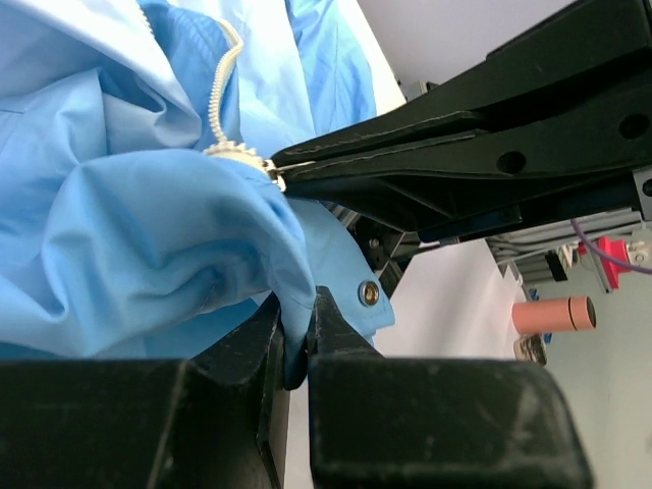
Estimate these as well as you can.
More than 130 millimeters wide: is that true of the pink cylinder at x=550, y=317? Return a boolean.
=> False
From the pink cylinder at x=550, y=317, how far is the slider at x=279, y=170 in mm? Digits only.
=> 783
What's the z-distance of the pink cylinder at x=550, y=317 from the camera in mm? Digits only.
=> 759
